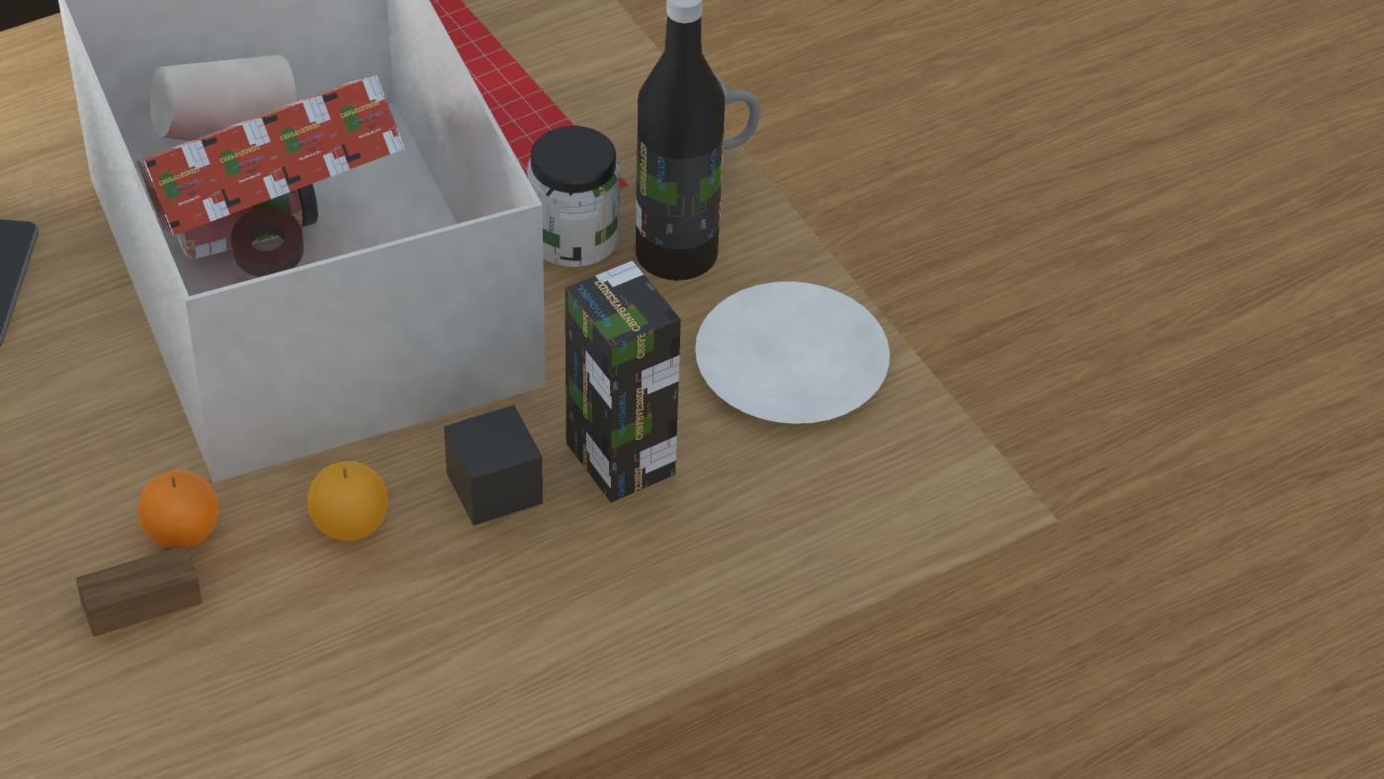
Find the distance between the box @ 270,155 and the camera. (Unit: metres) 2.3 m
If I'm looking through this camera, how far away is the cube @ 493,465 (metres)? 2.3 m
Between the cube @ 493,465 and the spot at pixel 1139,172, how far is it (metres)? 1.6 m
